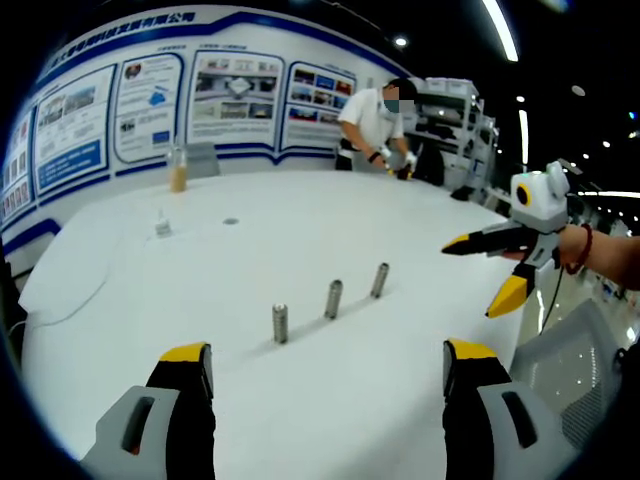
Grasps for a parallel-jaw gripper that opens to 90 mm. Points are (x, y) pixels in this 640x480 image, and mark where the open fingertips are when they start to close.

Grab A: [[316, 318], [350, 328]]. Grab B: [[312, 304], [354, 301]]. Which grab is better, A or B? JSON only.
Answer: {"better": "B", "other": "misses"}

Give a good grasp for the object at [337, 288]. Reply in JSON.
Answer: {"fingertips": [[319, 298], [347, 304]]}

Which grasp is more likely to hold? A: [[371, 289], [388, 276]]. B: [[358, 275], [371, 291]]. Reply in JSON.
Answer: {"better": "A", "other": "misses"}

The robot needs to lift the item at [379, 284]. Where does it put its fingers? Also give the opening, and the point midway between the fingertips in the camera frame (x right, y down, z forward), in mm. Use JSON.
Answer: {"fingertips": [[361, 282], [396, 281]], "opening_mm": 57, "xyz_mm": [81, 54, 302]}

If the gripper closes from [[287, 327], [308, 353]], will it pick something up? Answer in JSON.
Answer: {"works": false, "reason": "finger_hits_object"}

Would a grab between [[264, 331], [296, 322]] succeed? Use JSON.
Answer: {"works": true}

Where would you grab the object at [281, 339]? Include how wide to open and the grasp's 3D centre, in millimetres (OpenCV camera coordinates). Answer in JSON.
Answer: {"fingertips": [[270, 315], [292, 338]], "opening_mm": 39, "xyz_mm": [-46, 86, 210]}

